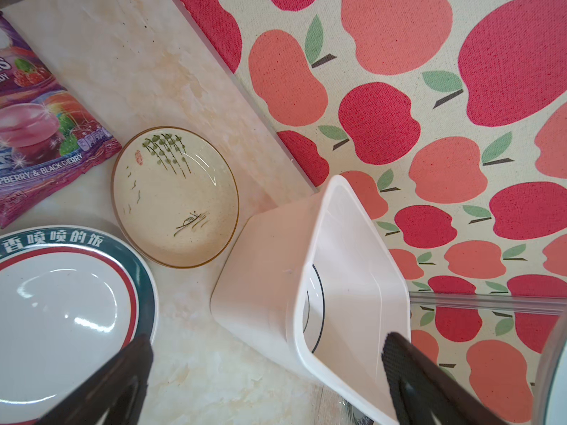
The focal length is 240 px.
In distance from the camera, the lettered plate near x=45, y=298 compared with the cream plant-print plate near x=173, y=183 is closer.
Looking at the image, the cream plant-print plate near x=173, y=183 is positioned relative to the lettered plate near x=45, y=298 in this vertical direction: up.
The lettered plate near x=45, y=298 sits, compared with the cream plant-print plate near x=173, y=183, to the left in the photo.
